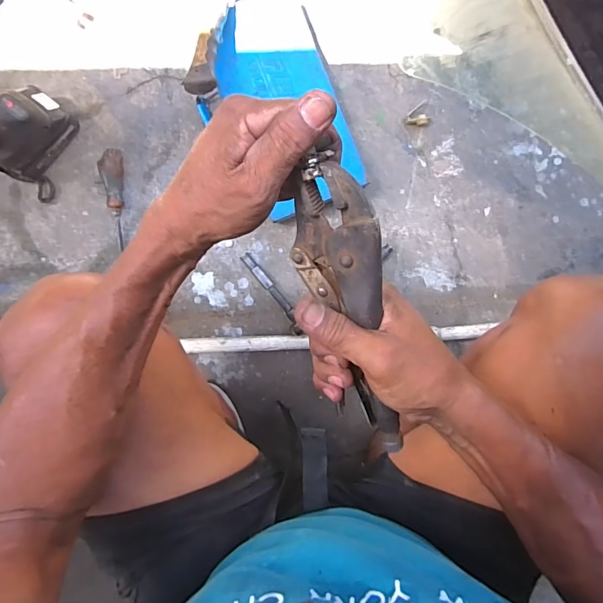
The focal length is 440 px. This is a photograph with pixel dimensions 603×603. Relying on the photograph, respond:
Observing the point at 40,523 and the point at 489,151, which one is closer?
the point at 40,523

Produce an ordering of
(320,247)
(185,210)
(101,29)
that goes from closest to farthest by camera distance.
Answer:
(185,210) < (320,247) < (101,29)

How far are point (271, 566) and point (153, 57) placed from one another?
2.141 feet

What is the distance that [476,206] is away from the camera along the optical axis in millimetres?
658

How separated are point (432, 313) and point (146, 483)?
0.465 meters

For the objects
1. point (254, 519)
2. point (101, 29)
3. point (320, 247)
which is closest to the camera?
point (320, 247)

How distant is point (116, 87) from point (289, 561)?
62.7 cm

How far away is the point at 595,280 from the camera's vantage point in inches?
13.74

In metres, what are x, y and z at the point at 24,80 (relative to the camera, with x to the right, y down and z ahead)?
(-0.403, -0.328, 0.610)

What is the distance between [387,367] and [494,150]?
1.741 feet

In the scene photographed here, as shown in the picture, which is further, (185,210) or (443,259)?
(443,259)

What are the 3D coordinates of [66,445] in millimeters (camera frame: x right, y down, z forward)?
(-148, 87, 294)

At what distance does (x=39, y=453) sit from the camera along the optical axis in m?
0.288

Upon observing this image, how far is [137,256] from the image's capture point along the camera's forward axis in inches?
10.77

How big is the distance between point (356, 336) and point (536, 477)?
15.8cm

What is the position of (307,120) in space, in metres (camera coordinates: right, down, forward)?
(0.004, -0.102, 0.229)

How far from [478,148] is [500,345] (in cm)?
39.5

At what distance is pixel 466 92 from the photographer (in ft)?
2.076

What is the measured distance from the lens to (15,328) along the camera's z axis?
13.53 inches

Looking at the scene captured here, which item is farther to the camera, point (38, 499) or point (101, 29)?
point (101, 29)

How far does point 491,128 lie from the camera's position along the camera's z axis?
64.3cm

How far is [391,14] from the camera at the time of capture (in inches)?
23.97

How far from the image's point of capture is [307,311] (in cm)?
28.4
